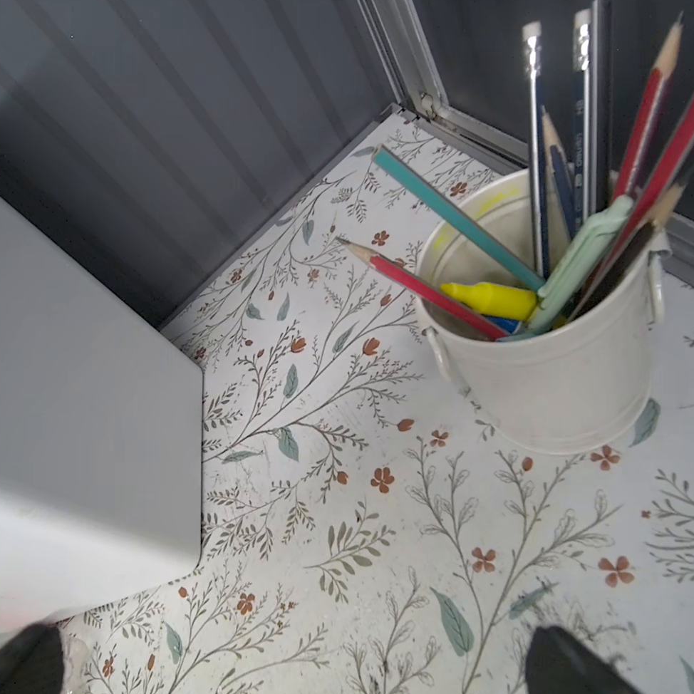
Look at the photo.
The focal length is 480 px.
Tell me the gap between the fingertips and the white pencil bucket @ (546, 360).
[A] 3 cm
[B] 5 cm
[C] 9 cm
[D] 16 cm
D

